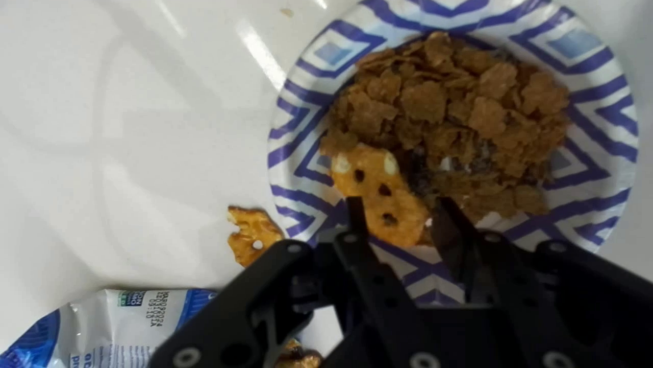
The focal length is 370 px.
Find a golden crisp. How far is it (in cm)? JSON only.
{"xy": [398, 204], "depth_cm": 16.2}
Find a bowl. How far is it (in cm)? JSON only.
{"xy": [604, 128], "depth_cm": 13.4}
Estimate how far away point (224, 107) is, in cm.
19.3
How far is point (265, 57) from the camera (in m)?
0.18
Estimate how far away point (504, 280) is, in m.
0.10
